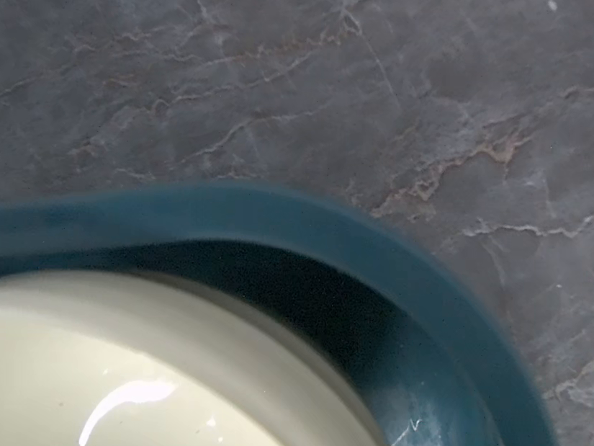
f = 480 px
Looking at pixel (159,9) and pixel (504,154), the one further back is pixel (159,9).
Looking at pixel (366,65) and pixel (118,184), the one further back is pixel (118,184).
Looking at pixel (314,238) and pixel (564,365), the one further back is pixel (564,365).
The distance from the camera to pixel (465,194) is 129mm.
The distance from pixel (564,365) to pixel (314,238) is 101mm.
